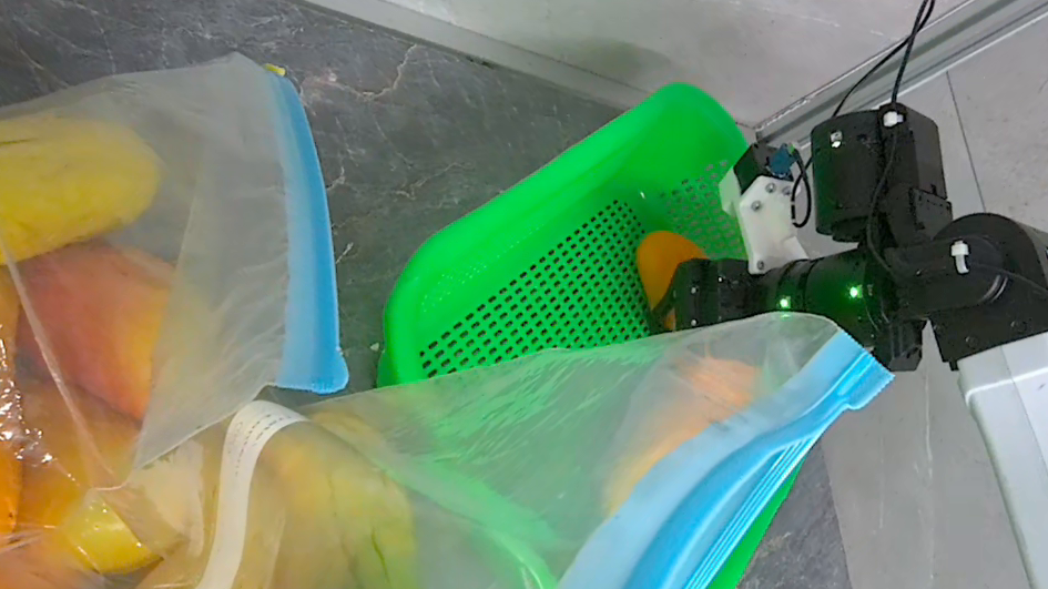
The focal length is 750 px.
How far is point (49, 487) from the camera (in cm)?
24.5
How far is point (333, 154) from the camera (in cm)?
46.2
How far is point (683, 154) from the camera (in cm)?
59.4
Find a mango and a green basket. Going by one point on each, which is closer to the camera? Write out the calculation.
Mango: pixel (12, 186), depth ≈ 24.2 cm
Green basket: pixel (522, 280), depth ≈ 53.2 cm
Depths: 24.2 < 53.2
Answer: mango
